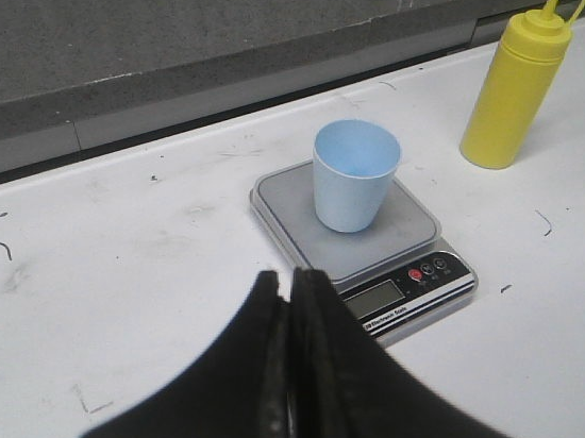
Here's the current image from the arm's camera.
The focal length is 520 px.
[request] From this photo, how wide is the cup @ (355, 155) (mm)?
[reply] Something like 65 mm.
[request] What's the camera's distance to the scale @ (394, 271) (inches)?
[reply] Somewhere near 18.4 in.
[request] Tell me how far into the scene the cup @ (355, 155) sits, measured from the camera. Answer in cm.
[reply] About 47.7 cm from the camera.
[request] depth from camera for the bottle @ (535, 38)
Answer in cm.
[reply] That's 50.0 cm.
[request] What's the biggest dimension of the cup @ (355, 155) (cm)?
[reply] Somewhere around 9.9 cm.
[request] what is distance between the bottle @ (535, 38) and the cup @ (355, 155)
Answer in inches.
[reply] Straight line: 8.2 in.
